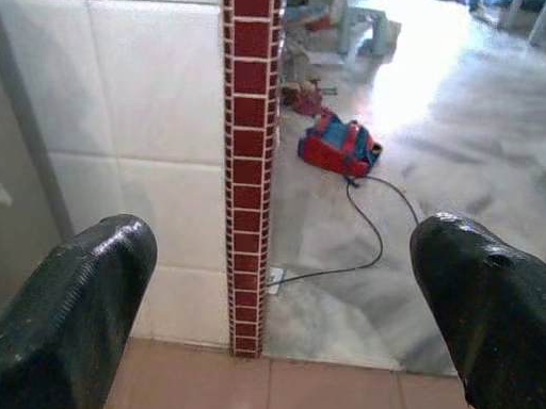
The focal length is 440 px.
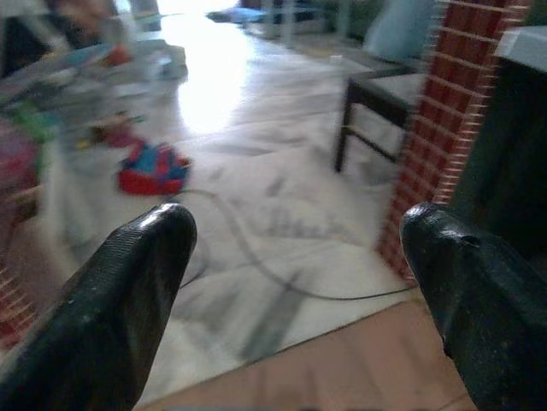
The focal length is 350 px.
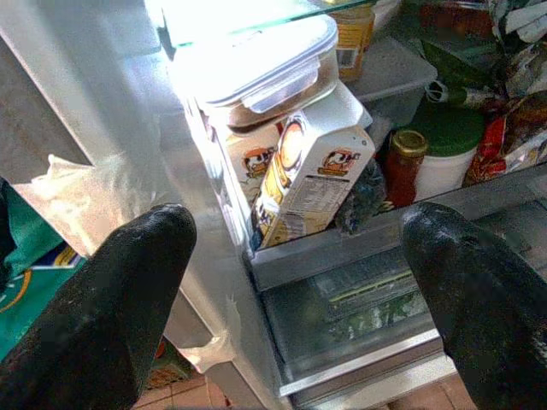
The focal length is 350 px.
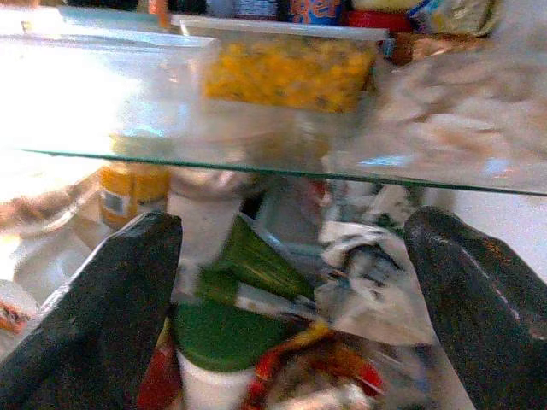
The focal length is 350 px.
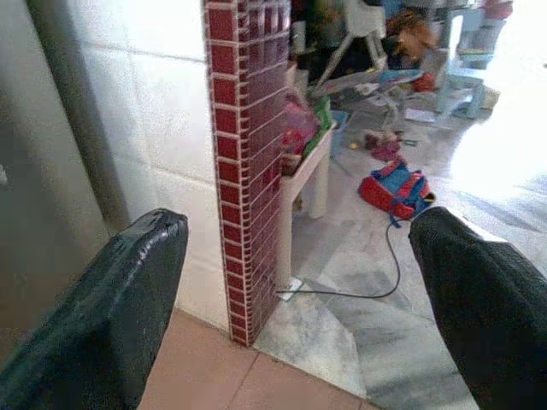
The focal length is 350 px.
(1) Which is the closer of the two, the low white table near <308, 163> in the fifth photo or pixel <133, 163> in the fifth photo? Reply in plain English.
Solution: Pixel <133, 163> in the fifth photo is nearer.
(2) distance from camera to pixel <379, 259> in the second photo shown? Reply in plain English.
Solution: About 1.077 meters from the camera.
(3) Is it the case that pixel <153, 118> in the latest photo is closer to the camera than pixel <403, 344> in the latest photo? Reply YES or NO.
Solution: YES
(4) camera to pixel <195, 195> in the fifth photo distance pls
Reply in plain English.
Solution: The depth is 0.705 meters.
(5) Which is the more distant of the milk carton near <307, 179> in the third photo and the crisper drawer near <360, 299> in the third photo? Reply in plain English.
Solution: The crisper drawer sits farther back.
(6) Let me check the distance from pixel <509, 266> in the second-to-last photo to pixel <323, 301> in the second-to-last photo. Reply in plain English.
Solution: 0.232 meters
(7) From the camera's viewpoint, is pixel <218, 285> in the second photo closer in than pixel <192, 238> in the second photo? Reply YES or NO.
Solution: NO
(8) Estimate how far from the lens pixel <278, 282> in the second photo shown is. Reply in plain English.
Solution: Pixel <278, 282> in the second photo shown sits about 1.005 meters away.
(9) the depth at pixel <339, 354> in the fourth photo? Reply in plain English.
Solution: 0.283 meters from the camera.
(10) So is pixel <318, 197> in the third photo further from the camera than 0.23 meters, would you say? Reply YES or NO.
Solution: YES
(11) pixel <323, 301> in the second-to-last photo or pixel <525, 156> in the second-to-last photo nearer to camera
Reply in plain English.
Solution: pixel <525, 156> in the second-to-last photo
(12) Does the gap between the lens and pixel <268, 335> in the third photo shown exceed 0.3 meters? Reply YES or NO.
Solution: YES
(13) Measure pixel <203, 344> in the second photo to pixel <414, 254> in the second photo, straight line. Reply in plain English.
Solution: ~0.871 meters
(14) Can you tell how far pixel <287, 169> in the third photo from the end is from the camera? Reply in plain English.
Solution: The depth is 0.346 meters.
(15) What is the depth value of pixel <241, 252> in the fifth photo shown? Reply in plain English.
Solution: Around 0.718 meters.
